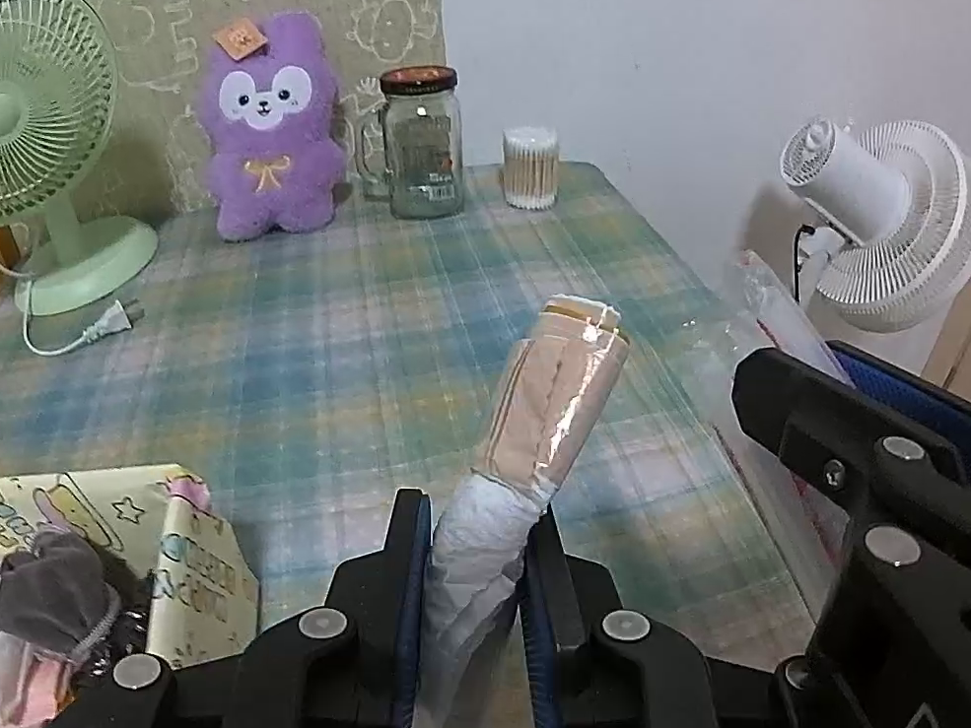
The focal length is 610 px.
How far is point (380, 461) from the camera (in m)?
0.35
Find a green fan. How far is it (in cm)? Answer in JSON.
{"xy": [4, 137], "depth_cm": 35.2}
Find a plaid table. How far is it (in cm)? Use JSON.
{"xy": [311, 354], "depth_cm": 43.1}
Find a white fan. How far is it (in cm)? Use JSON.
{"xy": [883, 215], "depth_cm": 58.8}
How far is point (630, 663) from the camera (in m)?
0.07
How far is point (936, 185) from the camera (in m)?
0.54
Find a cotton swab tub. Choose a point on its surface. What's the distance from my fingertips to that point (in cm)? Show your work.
Where the fingertips would meet: pixel (463, 510), depth: about 13.1 cm
Cotton swab tub: pixel (530, 166), depth: about 57.2 cm
Forward = object depth - fingertip depth = 57.2 - 13.1 = 44.1 cm
Right of the fingertips: about 6.5 cm
Down from the fingertips: about -21.6 cm
Distance = sqrt(forward^2 + right^2 + down^2) = sqrt(44.1^2 + 6.5^2 + (-21.6)^2) = 49.5 cm
